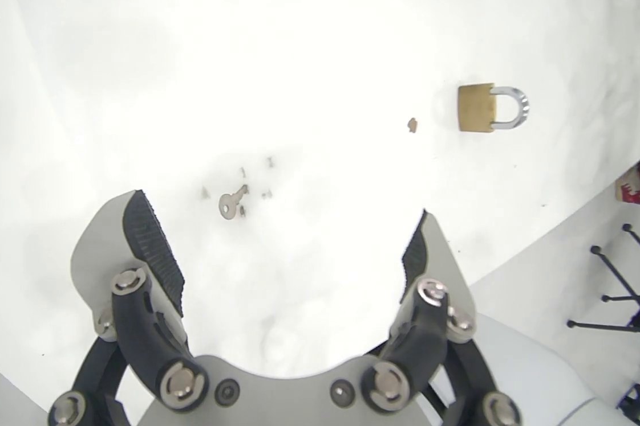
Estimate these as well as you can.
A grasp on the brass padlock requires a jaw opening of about 4.0 centimeters.
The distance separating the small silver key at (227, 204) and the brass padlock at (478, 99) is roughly 24.6 centimeters.
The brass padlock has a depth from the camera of 24.6 centimeters.
